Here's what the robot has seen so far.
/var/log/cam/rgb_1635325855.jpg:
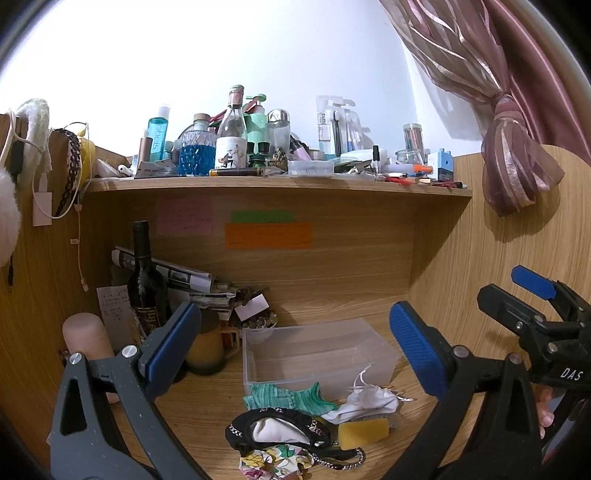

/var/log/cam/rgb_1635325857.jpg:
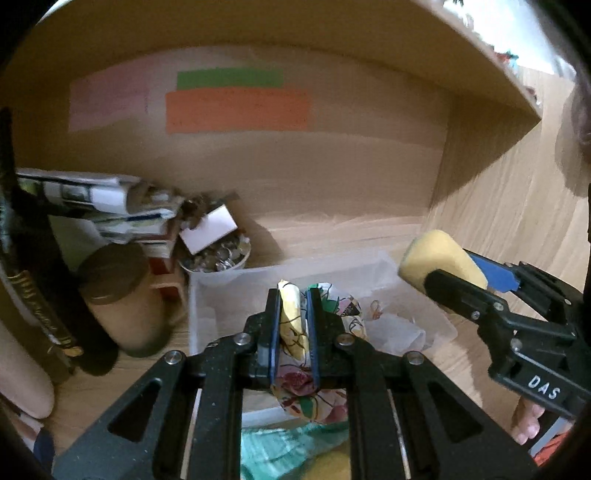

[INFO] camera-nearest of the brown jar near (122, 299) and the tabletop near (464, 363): The brown jar
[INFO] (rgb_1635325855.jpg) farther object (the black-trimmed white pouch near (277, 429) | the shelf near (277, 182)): The shelf
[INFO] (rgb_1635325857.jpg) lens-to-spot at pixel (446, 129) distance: 36.5cm
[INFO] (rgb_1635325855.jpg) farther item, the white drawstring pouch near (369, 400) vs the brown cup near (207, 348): The brown cup
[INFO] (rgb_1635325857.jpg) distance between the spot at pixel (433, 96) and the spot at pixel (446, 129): 8.5cm
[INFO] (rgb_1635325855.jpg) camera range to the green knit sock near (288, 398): 24.8cm
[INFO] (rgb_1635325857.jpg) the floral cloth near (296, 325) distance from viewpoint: 10.4cm
